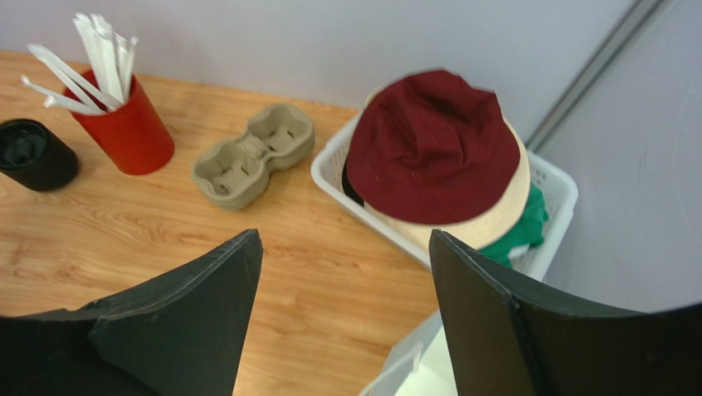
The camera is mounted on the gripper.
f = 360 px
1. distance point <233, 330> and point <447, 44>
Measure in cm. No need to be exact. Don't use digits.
Fifty-eight centimetres.
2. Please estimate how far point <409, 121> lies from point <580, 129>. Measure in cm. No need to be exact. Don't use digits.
Thirty-five centimetres.
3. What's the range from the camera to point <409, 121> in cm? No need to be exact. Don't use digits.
Forty-three centimetres.
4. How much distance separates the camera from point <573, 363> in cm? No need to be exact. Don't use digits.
Six centimetres.
